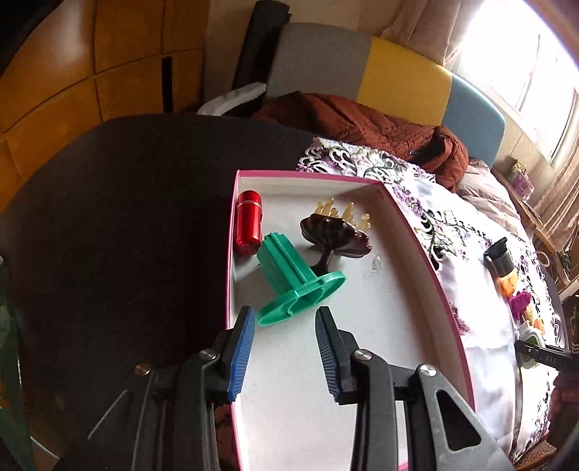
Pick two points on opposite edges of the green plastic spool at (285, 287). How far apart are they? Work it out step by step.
Actual size ≈ 5.7 cm
Edges: (260, 325), (304, 260)
Size in pixels = sqrt((304 - 260)^2 + (325 - 260)^2) = 78 px
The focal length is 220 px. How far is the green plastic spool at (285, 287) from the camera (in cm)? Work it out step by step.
Distance from the camera = focal length * actual size / size in pixels = 220 * 5.7 / 78 = 16.1 cm
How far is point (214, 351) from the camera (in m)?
0.080
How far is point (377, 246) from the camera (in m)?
0.233
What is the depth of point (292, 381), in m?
0.142
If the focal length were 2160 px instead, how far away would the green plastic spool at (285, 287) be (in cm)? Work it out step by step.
Distance from the camera = focal length * actual size / size in pixels = 2160 * 5.7 / 78 = 157.8 cm
